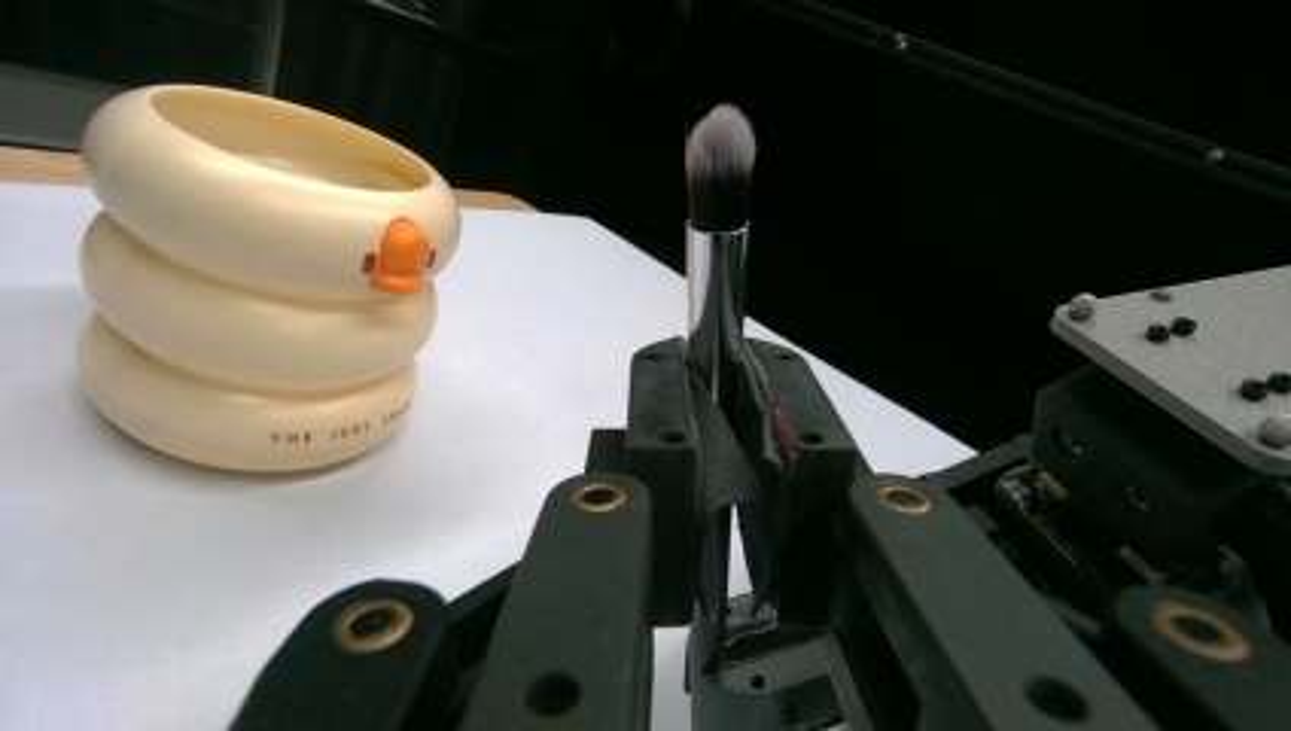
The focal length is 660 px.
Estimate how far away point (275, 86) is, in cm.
158.4
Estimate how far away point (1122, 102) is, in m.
0.952
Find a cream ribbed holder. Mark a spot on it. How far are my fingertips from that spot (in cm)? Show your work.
Where the fingertips would meet: pixel (702, 410), depth ≈ 11.4 cm
Cream ribbed holder: pixel (272, 239), depth ≈ 17.3 cm
Forward = object depth - fingertip depth = 17.3 - 11.4 = 5.9 cm
Right of the fingertips ≈ -10.8 cm
Down from the fingertips ≈ -4.1 cm
Distance = sqrt(forward^2 + right^2 + down^2) = sqrt(5.9^2 + (-10.8)^2 + (-4.1)^2) = 13.0 cm
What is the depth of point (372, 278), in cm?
18.9
